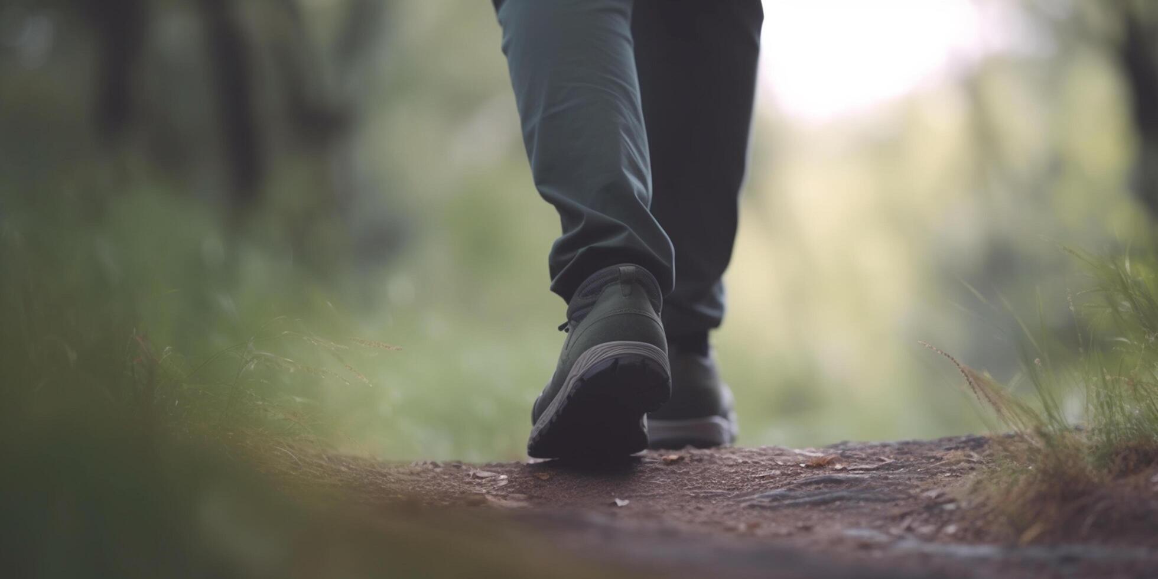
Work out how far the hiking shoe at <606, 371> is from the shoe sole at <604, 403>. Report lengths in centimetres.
5.6cm.
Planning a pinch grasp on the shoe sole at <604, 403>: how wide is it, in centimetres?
10.3cm.
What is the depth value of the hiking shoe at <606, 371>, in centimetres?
96.4cm.
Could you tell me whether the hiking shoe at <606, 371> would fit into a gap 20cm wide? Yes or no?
Yes.
